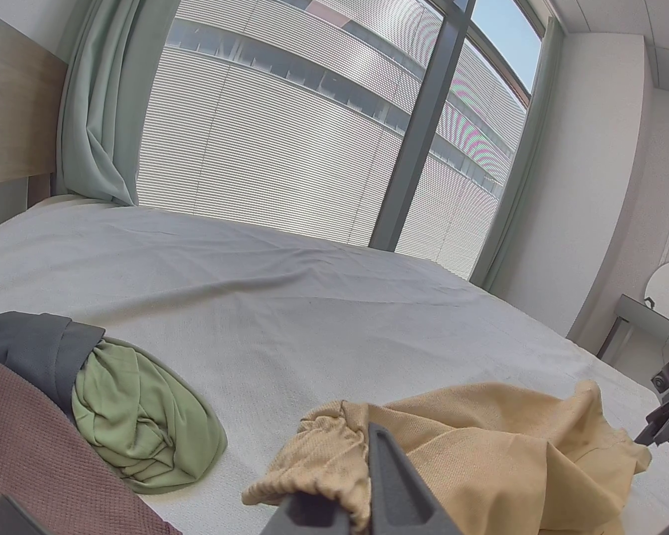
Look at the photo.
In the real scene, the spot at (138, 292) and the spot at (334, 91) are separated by 48.1 inches, point to point.
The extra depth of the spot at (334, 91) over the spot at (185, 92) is 11.8 inches.
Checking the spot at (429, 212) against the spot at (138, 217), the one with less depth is the spot at (138, 217).
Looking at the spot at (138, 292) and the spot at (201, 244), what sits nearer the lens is the spot at (138, 292).
